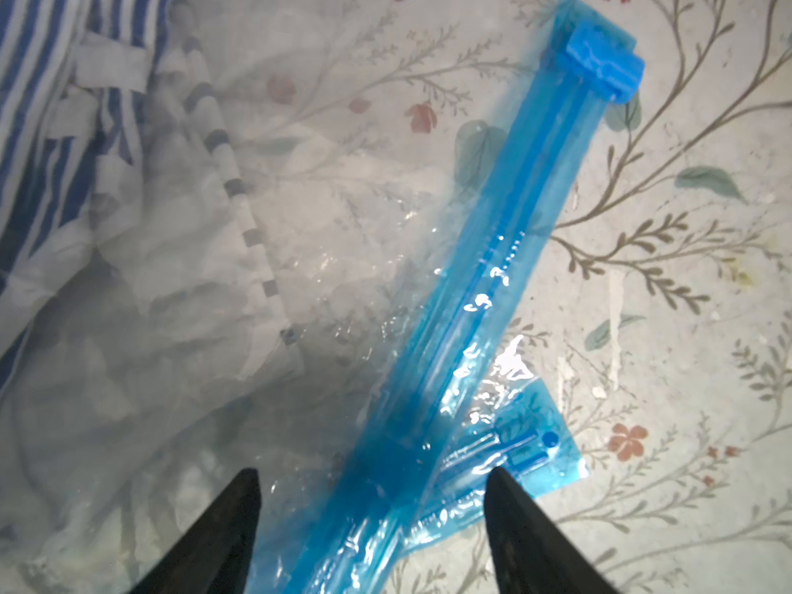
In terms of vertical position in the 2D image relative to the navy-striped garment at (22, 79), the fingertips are further down.
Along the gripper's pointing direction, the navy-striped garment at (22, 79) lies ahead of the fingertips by 0.072 m.
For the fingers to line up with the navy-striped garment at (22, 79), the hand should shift 0.121 m to the left.
